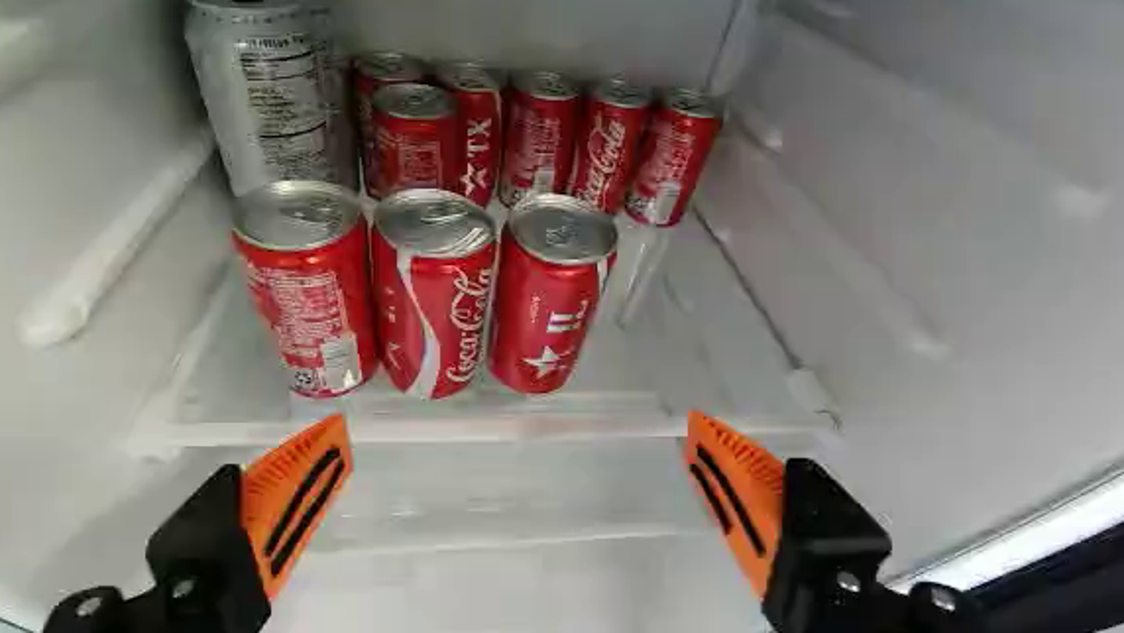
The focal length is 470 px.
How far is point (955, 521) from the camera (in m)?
0.226
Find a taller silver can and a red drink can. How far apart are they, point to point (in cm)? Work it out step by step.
Taller silver can: pixel (248, 30), depth ≈ 23.1 cm
Red drink can: pixel (435, 246), depth ≈ 20.4 cm
Gap across the image ≈ 15.0 cm
Depth gap = 23.1 − 20.4 = 2.7 cm
Straight-line distance = √(gap across the image² + depth gap²) = √(15.0² + 2.7²) = 15.2 cm
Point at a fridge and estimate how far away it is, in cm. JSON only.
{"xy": [885, 291], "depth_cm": 26.1}
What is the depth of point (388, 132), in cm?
30.1
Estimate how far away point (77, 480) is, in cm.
19.6
